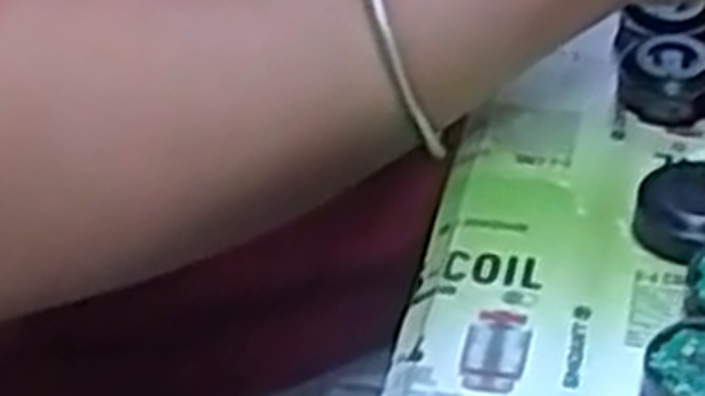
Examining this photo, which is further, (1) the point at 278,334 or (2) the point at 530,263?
(1) the point at 278,334

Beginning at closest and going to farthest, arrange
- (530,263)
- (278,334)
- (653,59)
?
(530,263), (653,59), (278,334)

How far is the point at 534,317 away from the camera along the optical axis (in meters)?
0.358

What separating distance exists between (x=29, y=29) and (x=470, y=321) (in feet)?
0.421

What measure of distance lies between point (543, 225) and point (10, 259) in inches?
5.27

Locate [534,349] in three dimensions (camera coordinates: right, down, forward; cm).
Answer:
(4.2, 3.6, 35.0)

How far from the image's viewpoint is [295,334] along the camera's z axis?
565mm

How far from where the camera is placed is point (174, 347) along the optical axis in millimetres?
535

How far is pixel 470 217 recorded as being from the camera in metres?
0.389

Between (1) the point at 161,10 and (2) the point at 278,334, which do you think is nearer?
(1) the point at 161,10

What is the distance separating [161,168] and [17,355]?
0.157m

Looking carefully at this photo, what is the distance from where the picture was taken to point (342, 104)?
1.257 ft

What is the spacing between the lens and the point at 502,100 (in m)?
0.425

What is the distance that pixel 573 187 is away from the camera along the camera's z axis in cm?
39.9

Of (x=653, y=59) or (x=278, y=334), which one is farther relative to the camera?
(x=278, y=334)

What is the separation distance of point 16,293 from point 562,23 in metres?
0.158

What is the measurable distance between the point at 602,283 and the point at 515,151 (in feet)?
0.192

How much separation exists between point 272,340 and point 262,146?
18.9 centimetres

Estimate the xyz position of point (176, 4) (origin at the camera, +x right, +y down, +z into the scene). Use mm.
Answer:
(-43, -48, 380)

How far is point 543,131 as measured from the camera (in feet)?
1.375

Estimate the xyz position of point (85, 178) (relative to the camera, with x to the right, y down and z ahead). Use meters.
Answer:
(-0.065, -0.005, 0.380)

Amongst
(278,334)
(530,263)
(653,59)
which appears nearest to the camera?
(530,263)

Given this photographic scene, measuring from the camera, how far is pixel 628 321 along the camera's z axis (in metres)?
0.356
